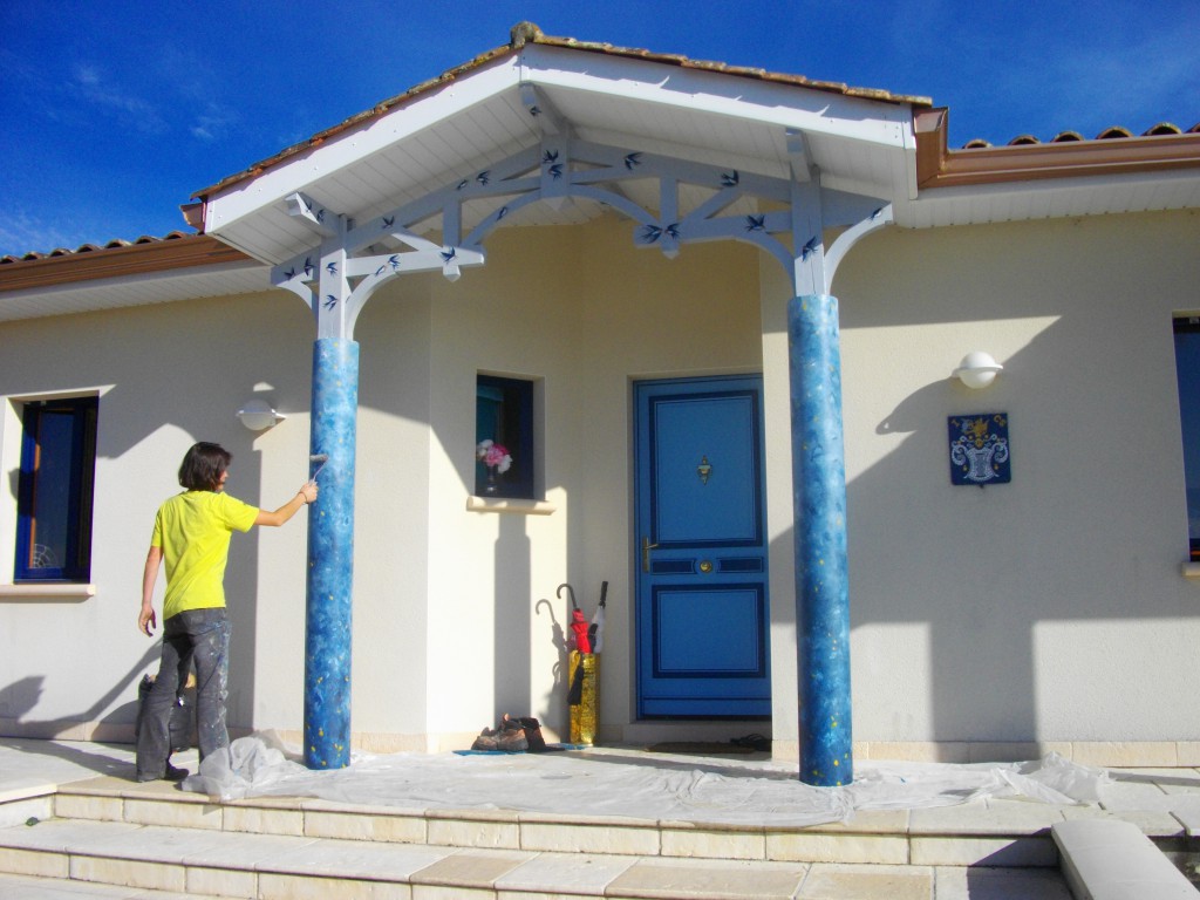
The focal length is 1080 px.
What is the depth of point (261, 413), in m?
7.328
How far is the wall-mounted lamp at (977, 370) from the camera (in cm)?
601.2
